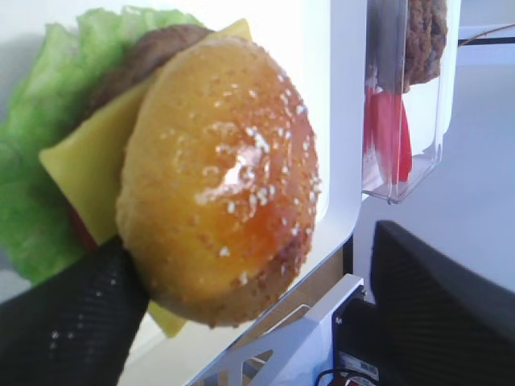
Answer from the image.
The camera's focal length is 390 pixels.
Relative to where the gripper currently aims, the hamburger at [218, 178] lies 0.4in left and 1.4in up.
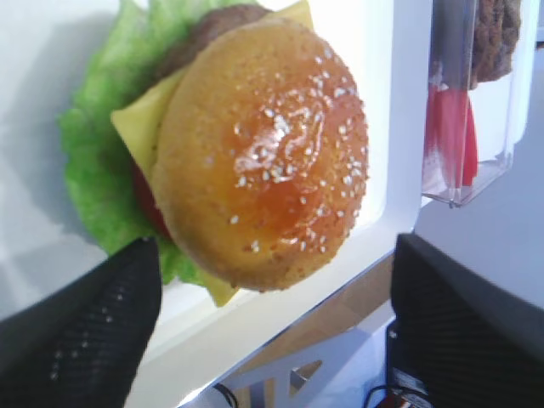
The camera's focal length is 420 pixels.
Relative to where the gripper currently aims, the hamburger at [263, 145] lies 0.1in left and 1.5in up.
